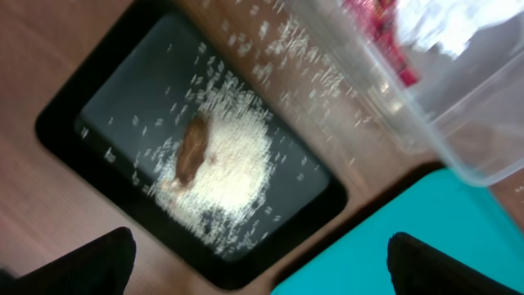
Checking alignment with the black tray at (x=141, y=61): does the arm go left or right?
left

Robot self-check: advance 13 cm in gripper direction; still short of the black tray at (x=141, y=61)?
yes

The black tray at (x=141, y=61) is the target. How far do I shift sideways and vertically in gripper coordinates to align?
left by 12.2 cm, then up by 3.4 cm

